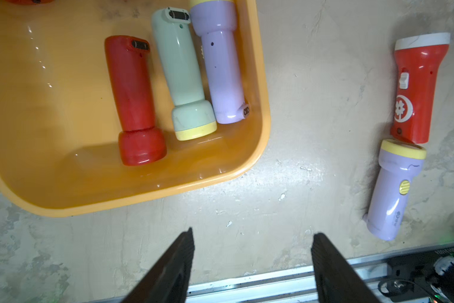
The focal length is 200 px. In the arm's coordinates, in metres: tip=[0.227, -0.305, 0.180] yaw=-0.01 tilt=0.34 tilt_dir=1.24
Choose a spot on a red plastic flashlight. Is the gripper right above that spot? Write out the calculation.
Red plastic flashlight: pixel (141, 140)
Spot straight below the gripper: (244, 173)
Offset right in the image ≈ -0.103 m
Offset up in the image ≈ 0.026 m
Image right, in the arm's axes = (cos(yaw), sin(yaw)) = (cos(-0.01), sin(-0.01)) = (1.000, -0.010)
Image up, in the arm's axes = (-sin(yaw), cos(yaw)) = (0.010, 1.000)
Move = offset right · image right + offset up · image up = -0.103 · (1.000, -0.010) + 0.026 · (0.010, 1.000) = (-0.103, 0.027) m
New position = tip + move = (0.227, -0.305) + (-0.103, 0.027) = (0.124, -0.278) m
Distance to move = √((-0.103)² + 0.027²) = 0.106 m
Lined up (within 0.02 m)? 0.106 ≥ 0.02, so no
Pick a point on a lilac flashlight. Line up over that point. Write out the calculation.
Lilac flashlight: pixel (401, 156)
Spot straight below the gripper: (244, 173)
Offset right in the image ≈ 0.192 m
Offset up in the image ≈ 0.001 m
Image right, in the arm's axes = (cos(yaw), sin(yaw)) = (cos(-0.01), sin(-0.01)) = (1.000, -0.010)
Image up, in the arm's axes = (-sin(yaw), cos(yaw)) = (0.010, 1.000)
Move = offset right · image right + offset up · image up = 0.192 · (1.000, -0.010) + 0.001 · (0.010, 1.000) = (0.192, -0.001) m
New position = tip + move = (0.227, -0.305) + (0.192, -0.001) = (0.419, -0.306) m
Distance to move = √(0.192² + (-0.001)²) = 0.192 m
Lined up before moving (within 0.02 m)? 0.192 ≥ 0.02, so no
